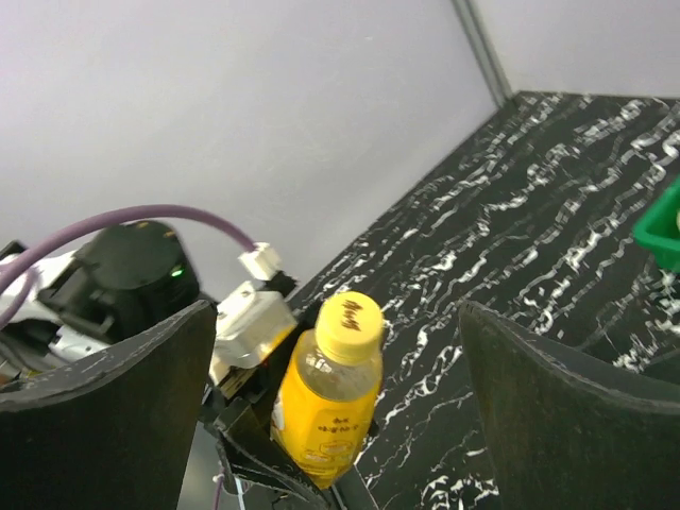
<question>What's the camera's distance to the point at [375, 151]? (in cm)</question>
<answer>85.6</answer>
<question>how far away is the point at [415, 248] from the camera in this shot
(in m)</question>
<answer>0.735</answer>
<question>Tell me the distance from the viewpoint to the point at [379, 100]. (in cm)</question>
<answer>81.8</answer>
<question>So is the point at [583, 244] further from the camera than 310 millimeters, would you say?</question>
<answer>Yes</answer>
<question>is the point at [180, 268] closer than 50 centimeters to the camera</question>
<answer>Yes</answer>
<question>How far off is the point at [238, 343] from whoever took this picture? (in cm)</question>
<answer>22.2</answer>
